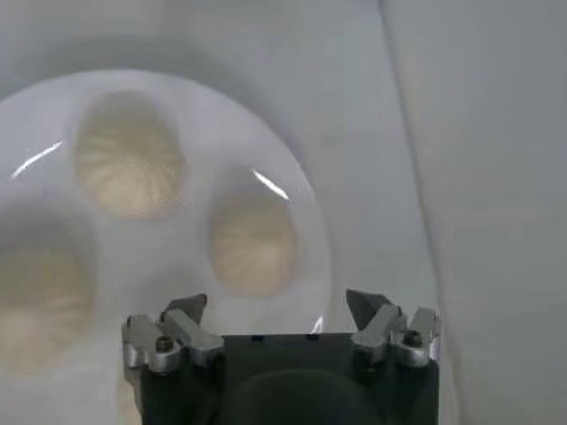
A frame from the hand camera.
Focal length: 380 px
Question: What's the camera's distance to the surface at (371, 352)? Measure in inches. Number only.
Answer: 6.0

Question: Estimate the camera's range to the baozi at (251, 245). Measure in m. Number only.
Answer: 0.346

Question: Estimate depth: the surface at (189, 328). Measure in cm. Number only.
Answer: 16.5

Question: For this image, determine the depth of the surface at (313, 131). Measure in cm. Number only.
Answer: 39.9

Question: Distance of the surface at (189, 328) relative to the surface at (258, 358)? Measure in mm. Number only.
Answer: 34

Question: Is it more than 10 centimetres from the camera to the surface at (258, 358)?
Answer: yes

